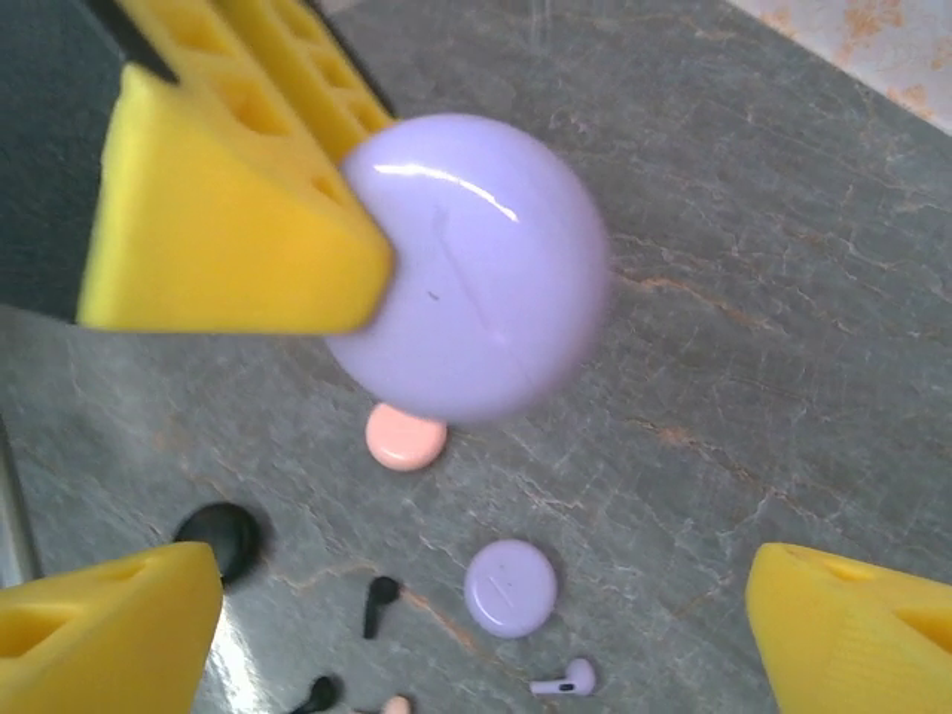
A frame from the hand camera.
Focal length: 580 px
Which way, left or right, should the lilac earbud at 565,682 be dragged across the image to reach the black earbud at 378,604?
Left.
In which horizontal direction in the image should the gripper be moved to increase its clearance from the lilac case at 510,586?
Left.
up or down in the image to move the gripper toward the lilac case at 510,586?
Down.
